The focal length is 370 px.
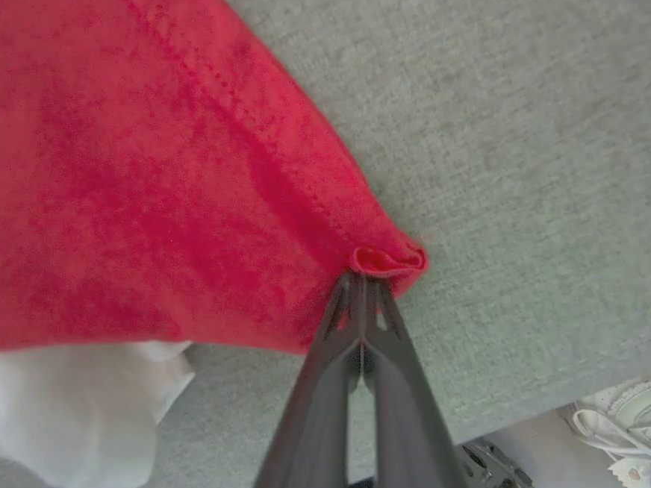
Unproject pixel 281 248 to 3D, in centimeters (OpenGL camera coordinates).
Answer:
(-1.1, -0.1, -9.8)

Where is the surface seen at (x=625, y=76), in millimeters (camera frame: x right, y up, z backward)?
(69, 38, -76)

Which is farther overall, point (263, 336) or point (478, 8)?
point (263, 336)

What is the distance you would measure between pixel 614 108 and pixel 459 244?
0.047m

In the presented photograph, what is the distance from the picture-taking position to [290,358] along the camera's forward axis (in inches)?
4.17

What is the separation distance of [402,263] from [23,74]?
10.7 cm

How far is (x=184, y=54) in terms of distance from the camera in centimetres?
9.3

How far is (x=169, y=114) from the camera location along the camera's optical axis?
0.096 metres

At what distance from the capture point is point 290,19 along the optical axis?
8.9cm

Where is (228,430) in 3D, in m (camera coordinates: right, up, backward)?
(-0.029, -0.056, -0.115)

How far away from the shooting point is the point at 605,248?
84 millimetres

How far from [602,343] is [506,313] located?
0.027m

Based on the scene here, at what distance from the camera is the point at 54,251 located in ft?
0.330

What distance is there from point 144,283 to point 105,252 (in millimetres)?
13

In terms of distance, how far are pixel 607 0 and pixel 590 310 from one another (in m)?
0.074

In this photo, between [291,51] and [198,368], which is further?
[198,368]

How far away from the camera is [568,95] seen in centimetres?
7.9

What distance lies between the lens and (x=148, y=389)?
0.341 ft

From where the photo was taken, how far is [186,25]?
3.57 inches

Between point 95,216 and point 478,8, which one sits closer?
point 478,8

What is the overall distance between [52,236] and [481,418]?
125 millimetres
